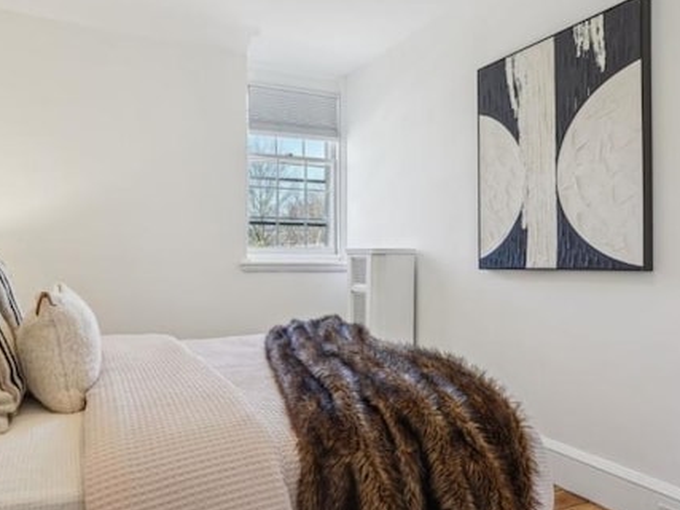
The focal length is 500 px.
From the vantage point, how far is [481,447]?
1.15 m

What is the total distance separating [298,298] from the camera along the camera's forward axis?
3.55 metres

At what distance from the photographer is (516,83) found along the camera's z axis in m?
2.51

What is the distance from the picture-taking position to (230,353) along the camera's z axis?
190 cm

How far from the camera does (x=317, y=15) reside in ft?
9.78

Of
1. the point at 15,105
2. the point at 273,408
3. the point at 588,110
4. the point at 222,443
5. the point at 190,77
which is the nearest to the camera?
the point at 222,443

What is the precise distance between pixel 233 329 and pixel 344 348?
1774mm

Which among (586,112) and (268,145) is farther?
(268,145)

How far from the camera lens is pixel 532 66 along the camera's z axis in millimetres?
2435

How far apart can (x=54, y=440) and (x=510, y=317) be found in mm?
2161

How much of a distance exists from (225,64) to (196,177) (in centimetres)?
79

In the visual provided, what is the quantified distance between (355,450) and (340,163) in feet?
10.3

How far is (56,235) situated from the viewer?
278 centimetres

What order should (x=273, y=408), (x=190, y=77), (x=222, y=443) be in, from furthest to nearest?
(x=190, y=77) > (x=273, y=408) > (x=222, y=443)

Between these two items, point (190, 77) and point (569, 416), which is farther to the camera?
point (190, 77)

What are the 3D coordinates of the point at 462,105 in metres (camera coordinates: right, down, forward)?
(0.67, -0.83, 2.90)

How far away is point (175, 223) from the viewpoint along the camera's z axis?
3137mm

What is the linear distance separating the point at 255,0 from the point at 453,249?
5.88 feet

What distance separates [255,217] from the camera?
361 centimetres

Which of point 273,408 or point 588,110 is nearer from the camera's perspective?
point 273,408

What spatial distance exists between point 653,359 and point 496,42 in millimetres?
1669

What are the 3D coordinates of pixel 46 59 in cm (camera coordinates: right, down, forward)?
(-172, -114, 276)

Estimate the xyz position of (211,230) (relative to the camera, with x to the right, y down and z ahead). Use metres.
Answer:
(-0.86, -0.16, 3.25)
